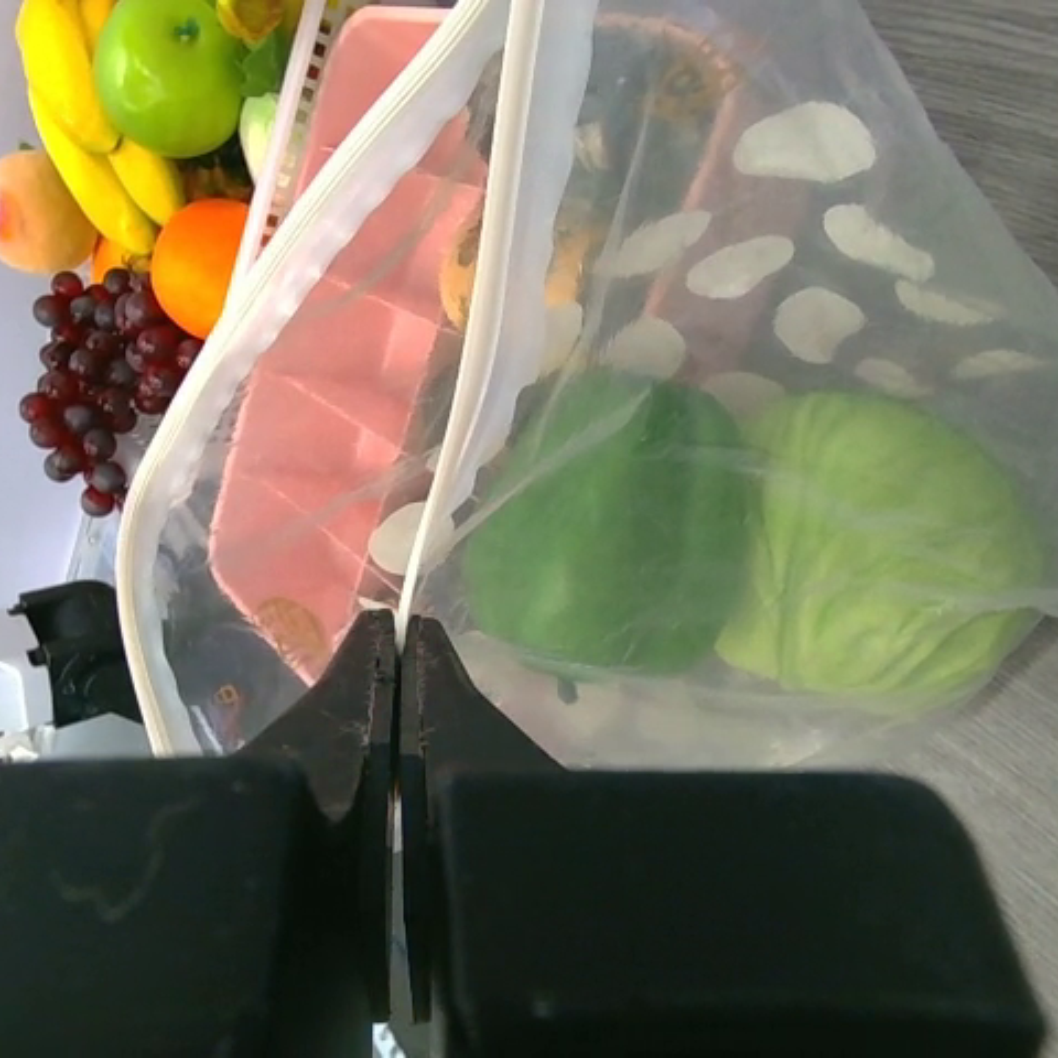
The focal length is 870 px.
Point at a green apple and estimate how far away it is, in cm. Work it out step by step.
Location: (168, 76)
Opposite edges: (95, 79), (243, 79)
Size in pixels = 243 - 95 = 148 px
Real size ~ 7.6 cm
Distance from the camera = focal length * real size / size in pixels = 870 * 7.6 / 148 = 44.7 cm
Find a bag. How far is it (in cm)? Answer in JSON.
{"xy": [816, 479], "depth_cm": 27.6}
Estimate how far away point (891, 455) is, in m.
0.268
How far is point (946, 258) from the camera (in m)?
0.278
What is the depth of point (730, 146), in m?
0.280
